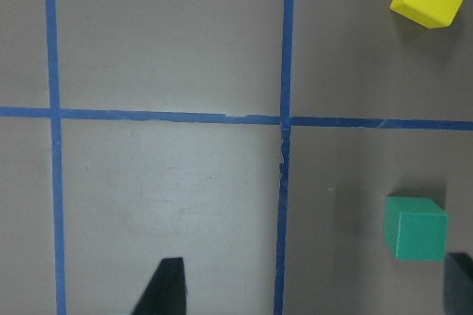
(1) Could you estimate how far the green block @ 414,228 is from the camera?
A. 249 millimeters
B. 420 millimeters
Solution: B. 420 millimeters
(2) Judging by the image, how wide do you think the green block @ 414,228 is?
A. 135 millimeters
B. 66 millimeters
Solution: B. 66 millimeters
